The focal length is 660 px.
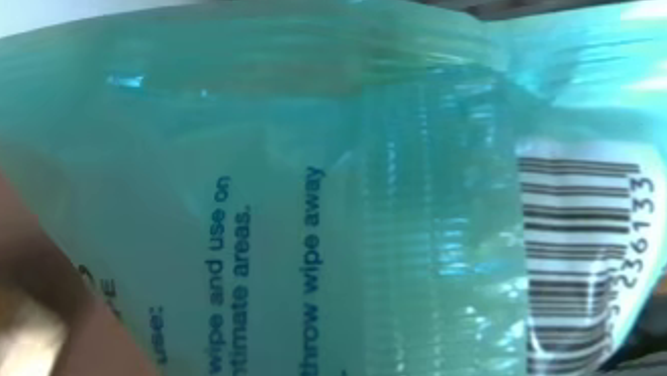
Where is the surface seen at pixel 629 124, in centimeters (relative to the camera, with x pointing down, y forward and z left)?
(-0.8, 7.7, -3.6)

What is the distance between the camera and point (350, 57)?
7.9cm

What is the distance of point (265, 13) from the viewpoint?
0.084 metres

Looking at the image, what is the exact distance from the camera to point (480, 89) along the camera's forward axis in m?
0.074

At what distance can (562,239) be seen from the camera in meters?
0.070

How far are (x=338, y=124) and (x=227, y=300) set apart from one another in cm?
2.2

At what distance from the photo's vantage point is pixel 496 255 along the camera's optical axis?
2.61 inches

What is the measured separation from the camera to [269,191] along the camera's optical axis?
70 millimetres

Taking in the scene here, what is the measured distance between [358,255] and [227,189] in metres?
0.016

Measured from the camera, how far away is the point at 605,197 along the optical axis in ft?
0.235

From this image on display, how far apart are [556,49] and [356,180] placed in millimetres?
33

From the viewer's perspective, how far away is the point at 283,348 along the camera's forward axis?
0.065 metres

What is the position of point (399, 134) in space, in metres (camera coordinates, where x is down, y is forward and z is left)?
(-0.006, 0.072, -0.007)

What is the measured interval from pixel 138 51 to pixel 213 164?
0.073 feet

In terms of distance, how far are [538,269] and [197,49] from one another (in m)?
0.049

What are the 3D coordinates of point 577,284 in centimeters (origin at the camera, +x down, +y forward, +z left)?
(1.0, 7.0, -2.6)

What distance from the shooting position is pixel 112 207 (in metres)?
0.074
